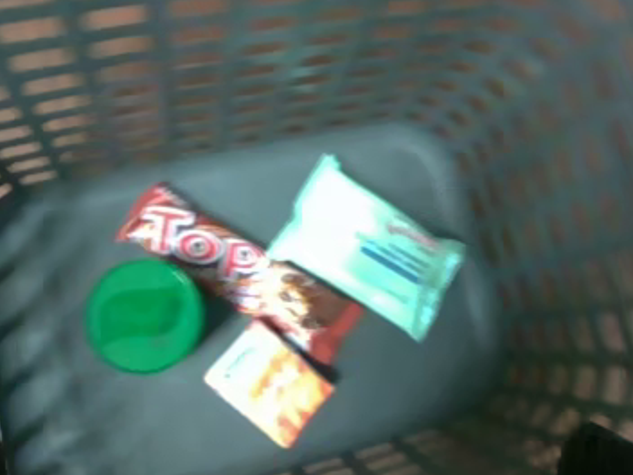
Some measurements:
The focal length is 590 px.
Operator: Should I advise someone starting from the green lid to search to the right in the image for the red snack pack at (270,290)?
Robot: yes
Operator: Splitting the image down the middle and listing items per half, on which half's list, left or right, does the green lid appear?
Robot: left
